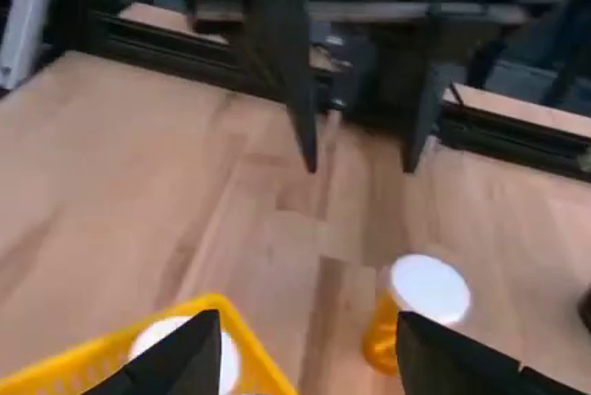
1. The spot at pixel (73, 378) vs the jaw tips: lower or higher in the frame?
In the frame, the spot at pixel (73, 378) appears lower than the jaw tips.
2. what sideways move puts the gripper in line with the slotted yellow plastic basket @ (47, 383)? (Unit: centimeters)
10.5 centimeters to the left, approximately.
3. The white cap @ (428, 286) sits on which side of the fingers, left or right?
Going by the photo, right.
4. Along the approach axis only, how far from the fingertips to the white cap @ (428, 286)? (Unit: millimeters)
128 millimeters forward.
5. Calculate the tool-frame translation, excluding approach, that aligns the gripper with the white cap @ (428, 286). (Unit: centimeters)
It's 7.4 centimeters to the right and 4.9 centimeters down in the gripper's frame.
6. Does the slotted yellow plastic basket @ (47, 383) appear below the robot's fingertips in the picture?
Yes.
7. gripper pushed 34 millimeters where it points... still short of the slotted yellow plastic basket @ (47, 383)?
Yes.
